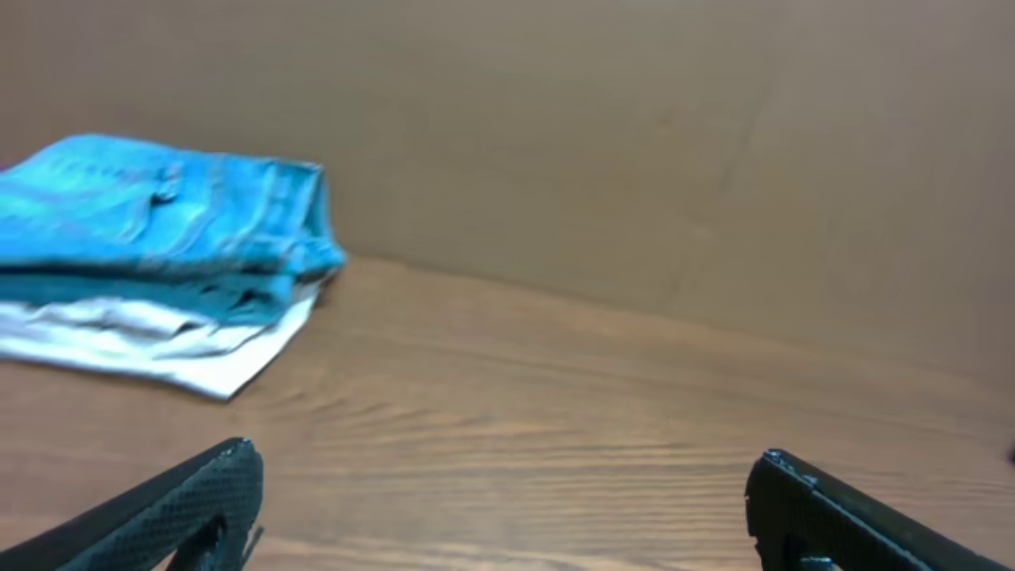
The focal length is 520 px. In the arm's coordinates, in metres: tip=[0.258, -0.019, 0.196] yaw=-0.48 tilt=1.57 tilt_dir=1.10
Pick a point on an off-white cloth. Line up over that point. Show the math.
Off-white cloth: pixel (103, 333)
Where the gripper would land: below the picture
Error right in the picture ≈ -0.240 m
Error up in the picture ≈ 0.234 m
Picture right, in the arm's axes = (cos(yaw), sin(yaw)) = (cos(-0.48), sin(-0.48)) = (0.887, -0.462)
Picture up, in the arm's axes = (-sin(yaw), cos(yaw)) = (0.462, 0.887)
Move = error right · picture right + error up · picture up = -0.240 · (0.887, -0.462) + 0.234 · (0.462, 0.887) = (-0.105, 0.318) m
Target = tip + move = (0.258, -0.019) + (-0.105, 0.318) = (0.153, 0.299) m
Distance to move = √((-0.105)² + 0.318²) = 0.335 m
Lined up to begin with (within 0.02 m)? 0.335 ≥ 0.02, so no
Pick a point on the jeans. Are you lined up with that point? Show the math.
Jeans: pixel (187, 230)
Where the gripper would land: below the picture
Error right in the picture ≈ -0.229 m
Error up in the picture ≈ 0.316 m
Picture right, in the arm's axes = (cos(yaw), sin(yaw)) = (cos(-0.48), sin(-0.48)) = (0.887, -0.462)
Picture up, in the arm's axes = (-sin(yaw), cos(yaw)) = (0.462, 0.887)
Move = error right · picture right + error up · picture up = -0.229 · (0.887, -0.462) + 0.316 · (0.462, 0.887) = (-0.057, 0.386) m
Target = tip + move = (0.258, -0.019) + (-0.057, 0.386) = (0.201, 0.367) m
Distance to move = √((-0.057)² + 0.386²) = 0.390 m
Lined up (within 0.02 m)? 0.390 ≥ 0.02, so no
